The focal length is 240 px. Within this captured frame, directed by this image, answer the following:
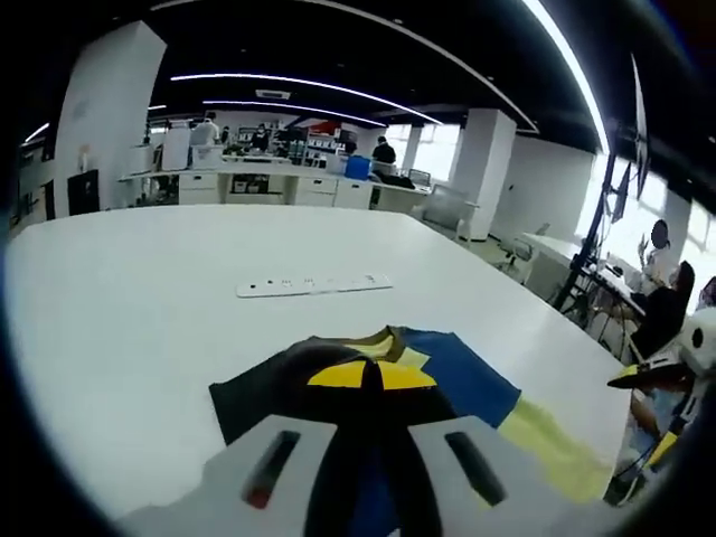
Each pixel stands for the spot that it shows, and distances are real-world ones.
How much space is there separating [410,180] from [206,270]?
2.72m

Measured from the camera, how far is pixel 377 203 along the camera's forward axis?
12.131 ft

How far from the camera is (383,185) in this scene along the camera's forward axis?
2.49 m

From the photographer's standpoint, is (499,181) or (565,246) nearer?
(565,246)

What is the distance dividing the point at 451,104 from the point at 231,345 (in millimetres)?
5649

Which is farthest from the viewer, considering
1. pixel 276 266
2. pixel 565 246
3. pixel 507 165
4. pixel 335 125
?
pixel 335 125

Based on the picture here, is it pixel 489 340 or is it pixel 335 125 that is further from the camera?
pixel 335 125

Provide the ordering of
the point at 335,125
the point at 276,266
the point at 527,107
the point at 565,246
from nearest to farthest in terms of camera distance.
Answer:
1. the point at 276,266
2. the point at 565,246
3. the point at 527,107
4. the point at 335,125

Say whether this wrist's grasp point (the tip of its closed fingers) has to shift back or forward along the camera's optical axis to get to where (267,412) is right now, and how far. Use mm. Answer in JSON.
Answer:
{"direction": "forward", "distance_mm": 52}

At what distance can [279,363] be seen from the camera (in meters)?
0.23

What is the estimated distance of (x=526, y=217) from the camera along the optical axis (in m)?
4.03

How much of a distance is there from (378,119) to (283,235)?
6.99m

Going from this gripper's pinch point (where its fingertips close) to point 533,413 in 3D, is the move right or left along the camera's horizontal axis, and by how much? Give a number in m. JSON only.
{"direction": "right", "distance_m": 0.217}

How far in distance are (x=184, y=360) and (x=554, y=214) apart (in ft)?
16.84

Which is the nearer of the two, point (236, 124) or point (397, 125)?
point (236, 124)

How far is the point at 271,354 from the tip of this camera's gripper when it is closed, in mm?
181

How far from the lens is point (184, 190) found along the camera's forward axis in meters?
1.49

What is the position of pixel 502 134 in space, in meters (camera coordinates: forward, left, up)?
(3.444, -2.519, 2.418)

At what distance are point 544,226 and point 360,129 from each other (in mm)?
5562

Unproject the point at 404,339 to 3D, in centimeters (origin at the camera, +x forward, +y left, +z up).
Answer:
(32.1, -5.0, -10.8)

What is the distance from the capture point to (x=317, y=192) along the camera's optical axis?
2.19 metres

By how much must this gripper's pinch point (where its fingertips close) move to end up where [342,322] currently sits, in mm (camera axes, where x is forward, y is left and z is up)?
(214, 36, -37)

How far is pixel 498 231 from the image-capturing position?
15.264ft

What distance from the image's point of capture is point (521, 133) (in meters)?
3.84

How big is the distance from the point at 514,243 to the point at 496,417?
3.01 meters

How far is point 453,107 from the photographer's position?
4.21 meters

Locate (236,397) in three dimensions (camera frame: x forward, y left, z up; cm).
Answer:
(18.0, 13.2, -13.3)
